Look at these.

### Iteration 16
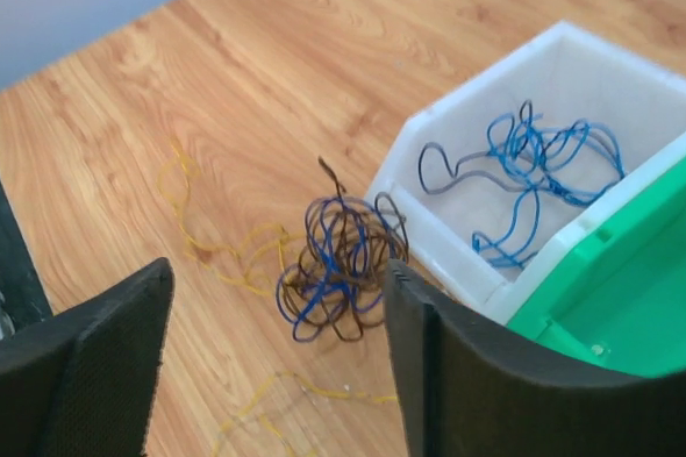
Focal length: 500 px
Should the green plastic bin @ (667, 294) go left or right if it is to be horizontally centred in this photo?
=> left

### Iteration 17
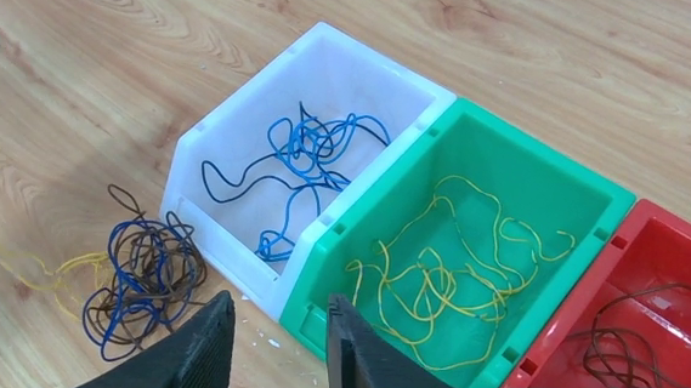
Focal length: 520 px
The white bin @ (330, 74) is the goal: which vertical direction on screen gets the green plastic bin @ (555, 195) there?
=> up
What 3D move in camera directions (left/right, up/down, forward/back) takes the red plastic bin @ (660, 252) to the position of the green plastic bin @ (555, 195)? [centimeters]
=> left by 4.5 centimetres, up by 3.5 centimetres, forward by 3.0 centimetres
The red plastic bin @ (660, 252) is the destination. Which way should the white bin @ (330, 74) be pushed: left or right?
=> right
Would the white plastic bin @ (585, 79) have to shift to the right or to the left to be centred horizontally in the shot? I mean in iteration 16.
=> left
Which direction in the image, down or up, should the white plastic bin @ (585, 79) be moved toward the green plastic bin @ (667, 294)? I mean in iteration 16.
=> down
